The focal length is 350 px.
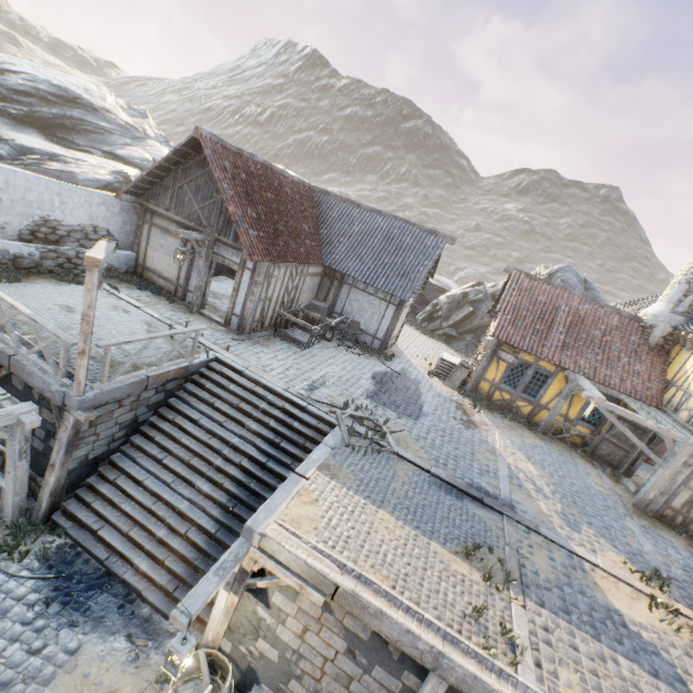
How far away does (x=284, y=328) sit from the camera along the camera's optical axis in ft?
47.4

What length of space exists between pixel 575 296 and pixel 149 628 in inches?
710

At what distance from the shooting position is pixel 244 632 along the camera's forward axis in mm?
6367

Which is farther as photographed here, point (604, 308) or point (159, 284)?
point (604, 308)

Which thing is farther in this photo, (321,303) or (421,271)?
(321,303)

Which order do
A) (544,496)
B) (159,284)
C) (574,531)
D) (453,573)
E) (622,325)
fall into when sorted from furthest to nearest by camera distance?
(622,325) > (159,284) > (544,496) > (574,531) > (453,573)

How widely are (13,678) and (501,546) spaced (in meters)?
9.14

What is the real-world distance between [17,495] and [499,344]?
15.8 meters

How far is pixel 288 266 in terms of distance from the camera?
13359 millimetres

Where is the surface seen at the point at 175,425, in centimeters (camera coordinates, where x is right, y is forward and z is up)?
(-463, 941, -213)

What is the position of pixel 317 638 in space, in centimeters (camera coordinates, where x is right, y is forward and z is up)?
(-49, 594, -500)

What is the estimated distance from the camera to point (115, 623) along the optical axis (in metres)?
6.71

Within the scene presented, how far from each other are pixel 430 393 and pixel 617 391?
23.2 feet

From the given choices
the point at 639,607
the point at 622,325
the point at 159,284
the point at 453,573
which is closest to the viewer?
the point at 453,573

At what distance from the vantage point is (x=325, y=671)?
592cm

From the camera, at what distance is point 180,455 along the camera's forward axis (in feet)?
29.1

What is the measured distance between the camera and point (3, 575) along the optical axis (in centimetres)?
675

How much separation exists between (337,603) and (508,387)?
40.1 ft

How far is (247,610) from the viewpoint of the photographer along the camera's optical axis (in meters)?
6.32

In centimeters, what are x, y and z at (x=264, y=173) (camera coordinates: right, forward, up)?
(-321, 1360, 678)

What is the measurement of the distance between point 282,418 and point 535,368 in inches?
434

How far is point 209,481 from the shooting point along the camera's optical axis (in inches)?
341
